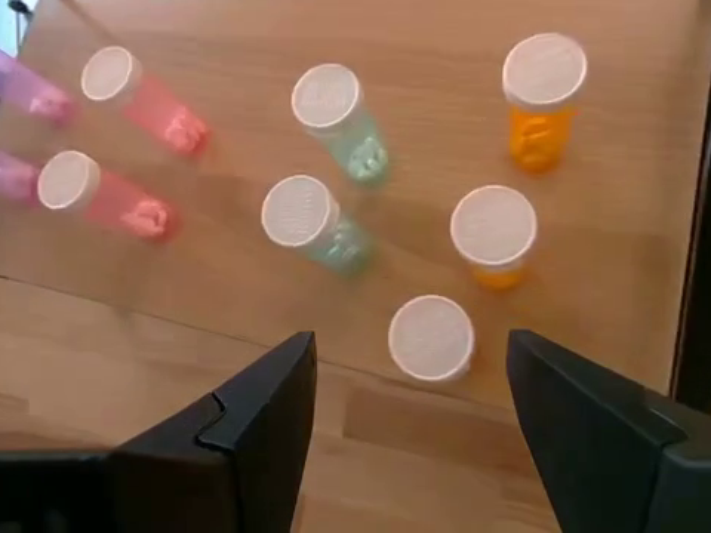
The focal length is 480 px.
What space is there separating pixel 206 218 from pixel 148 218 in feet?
0.10

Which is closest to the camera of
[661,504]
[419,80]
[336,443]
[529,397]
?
[661,504]

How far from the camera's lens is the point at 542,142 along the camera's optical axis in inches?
7.40

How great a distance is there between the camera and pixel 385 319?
0.705 feet

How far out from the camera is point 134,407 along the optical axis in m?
0.40

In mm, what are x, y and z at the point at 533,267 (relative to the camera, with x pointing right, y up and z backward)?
(76, 0, -202)

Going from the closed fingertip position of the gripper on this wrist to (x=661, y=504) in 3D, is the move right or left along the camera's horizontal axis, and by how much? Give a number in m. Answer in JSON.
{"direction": "right", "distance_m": 0.023}

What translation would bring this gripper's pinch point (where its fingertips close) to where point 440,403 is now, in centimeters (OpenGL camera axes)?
(4.6, -7.8, -22.9)

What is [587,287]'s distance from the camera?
19.4cm

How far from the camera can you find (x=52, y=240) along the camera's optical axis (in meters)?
0.28

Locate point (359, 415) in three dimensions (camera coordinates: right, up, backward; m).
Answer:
(0.003, -0.109, -0.351)

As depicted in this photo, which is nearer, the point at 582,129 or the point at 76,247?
the point at 582,129

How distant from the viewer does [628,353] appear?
0.605 ft

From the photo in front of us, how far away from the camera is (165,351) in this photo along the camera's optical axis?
408mm

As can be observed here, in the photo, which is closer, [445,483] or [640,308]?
[640,308]

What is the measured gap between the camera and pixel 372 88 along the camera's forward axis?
24.1cm

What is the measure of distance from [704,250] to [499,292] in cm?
7.5

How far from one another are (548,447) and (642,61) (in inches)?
7.71

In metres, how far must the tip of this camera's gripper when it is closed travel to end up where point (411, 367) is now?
0.04

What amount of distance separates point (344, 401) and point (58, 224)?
21.8 centimetres

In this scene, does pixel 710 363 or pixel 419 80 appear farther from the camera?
pixel 419 80

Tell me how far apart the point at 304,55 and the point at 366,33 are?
35mm

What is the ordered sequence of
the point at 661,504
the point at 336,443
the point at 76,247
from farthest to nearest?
the point at 336,443
the point at 76,247
the point at 661,504

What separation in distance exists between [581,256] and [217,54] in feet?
0.72

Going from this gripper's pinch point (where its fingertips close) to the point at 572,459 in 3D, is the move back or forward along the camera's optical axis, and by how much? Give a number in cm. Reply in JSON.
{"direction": "back", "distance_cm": 3.1}

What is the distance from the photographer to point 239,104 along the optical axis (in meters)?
0.26

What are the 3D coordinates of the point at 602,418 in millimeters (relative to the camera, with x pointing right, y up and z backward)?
(36, -22, -69)
